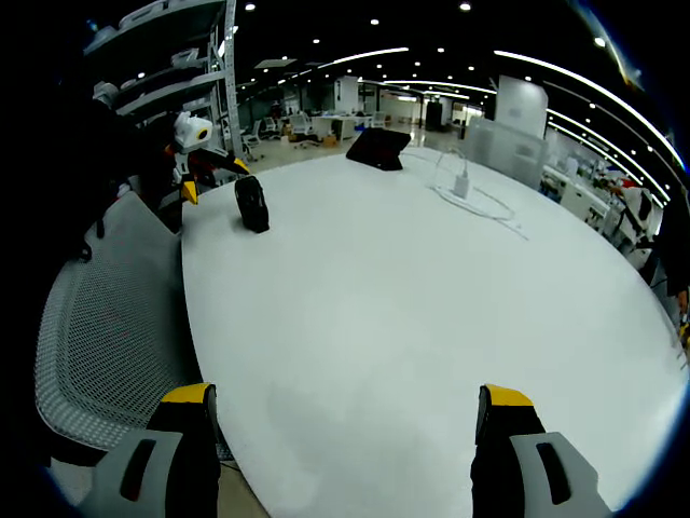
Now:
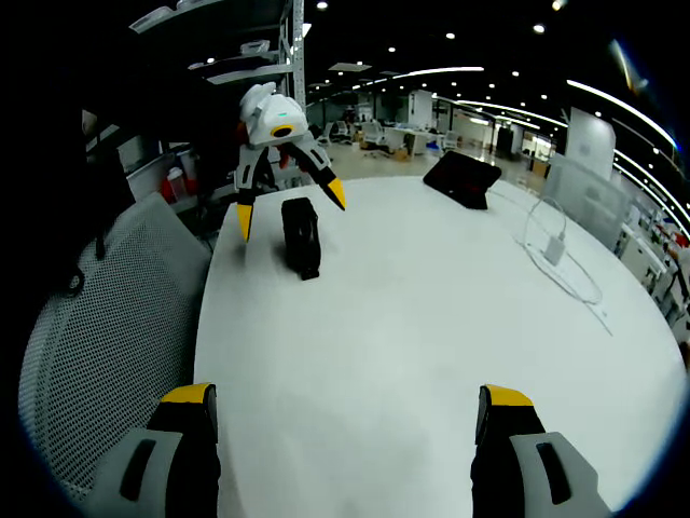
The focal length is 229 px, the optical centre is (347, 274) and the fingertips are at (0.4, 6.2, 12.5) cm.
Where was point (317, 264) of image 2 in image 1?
[266, 220]
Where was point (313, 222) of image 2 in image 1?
[260, 191]
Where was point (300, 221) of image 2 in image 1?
[249, 190]
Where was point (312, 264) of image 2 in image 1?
[263, 221]
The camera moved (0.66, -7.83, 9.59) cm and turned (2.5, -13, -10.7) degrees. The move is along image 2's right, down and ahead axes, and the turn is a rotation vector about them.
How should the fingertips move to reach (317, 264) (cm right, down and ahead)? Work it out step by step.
Same point in image 1: (266, 220)
Lens distortion: too large to triangulate
Depth ~ 30.4 cm
Right of the camera = (x - centre x) * depth / focal length = (317 - 347) * 30.4 / 229 = -4.0 cm
Down from the camera = (y - centre y) * depth / focal length = (264 - 274) * 30.4 / 229 = -1.3 cm
From the fingertips = (right, down, depth) - fingertips = (-4.0, -1.3, 30.4) - (0.4, 6.2, 12.5) = (-4.4, -7.5, 17.9) cm
Between the fingers? no
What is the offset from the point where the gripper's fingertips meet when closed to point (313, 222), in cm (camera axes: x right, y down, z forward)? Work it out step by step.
Same point in image 1: (260, 191)
Lens distortion: too large to triangulate
Depth ~ 29.8 cm
Right of the camera ~ -4.5 cm
Down from the camera ~ -6.9 cm
From the fingertips = (right, down, depth) - fingertips = (-4.5, -6.9, 29.8) - (0.4, 6.2, 12.5) = (-4.9, -13.1, 17.3) cm
Between the fingers? no
